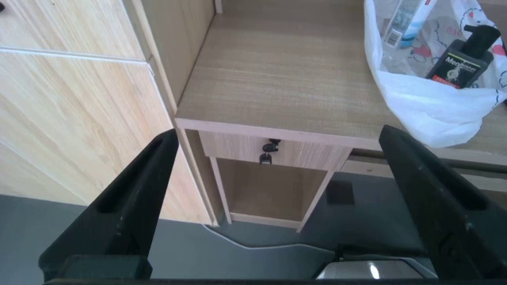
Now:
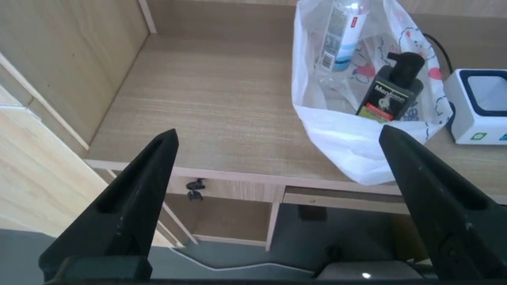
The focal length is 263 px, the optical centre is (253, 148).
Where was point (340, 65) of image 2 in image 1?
[405, 42]
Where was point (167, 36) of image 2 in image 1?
[232, 16]
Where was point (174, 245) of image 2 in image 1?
[212, 223]
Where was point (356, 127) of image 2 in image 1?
[433, 92]
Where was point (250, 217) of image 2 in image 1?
[285, 198]
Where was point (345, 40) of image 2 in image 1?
[416, 18]
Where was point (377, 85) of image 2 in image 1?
[448, 57]
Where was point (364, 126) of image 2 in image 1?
[441, 90]
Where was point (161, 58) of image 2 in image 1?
[230, 35]
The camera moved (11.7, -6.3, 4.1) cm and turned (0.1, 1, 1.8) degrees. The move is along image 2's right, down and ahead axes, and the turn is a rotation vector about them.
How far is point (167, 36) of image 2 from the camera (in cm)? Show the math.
Same point in image 1: (232, 16)
Lens distortion: small
Corrected for the turn = (232, 16) rotated by (-0.1, -1, -1.8) degrees = (223, 17)
Parallax in x = 223 - 167 = 56 px
Pixels from centre = 223 - 253 = -30 px
Depth = (focal length * move right - pixels from centre * move ahead) / parallax = (263 * 11.7 - (-30) * 4.1) / 56 = (3077.1 - (-123)) / 56 = 3200.1 / 56 = 57.1 cm
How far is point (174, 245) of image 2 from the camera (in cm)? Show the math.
Same point in image 1: (212, 223)
Lens distortion: small
Corrected for the turn = (212, 223) rotated by (-0.1, -1, -1.8) degrees = (210, 225)
Parallax in x = 210 - 174 = 36 px
Pixels from centre = 210 - 253 = -43 px
Depth = (focal length * move right - pixels from centre * move ahead) / parallax = (263 * 11.7 - (-43) * 4.1) / 36 = (3077.1 - (-176.3)) / 36 = 3253.4 / 36 = 90.4 cm
